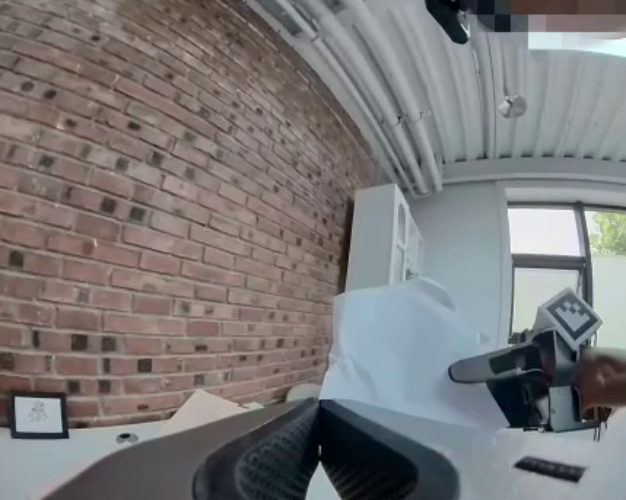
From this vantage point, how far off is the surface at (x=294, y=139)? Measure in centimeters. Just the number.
106
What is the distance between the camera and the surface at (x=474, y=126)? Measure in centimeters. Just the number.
174
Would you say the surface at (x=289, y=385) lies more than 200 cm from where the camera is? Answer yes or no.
no
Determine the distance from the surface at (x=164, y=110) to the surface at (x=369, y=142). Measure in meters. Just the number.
1.64
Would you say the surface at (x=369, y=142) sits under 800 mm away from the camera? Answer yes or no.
no
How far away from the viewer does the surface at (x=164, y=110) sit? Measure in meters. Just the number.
0.58
